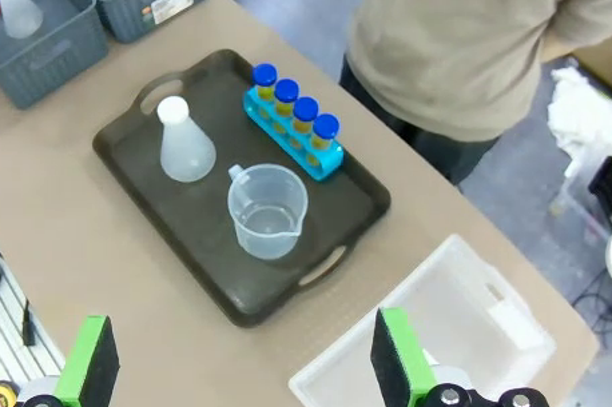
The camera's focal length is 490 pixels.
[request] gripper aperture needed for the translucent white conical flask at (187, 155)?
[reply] 6.2 cm
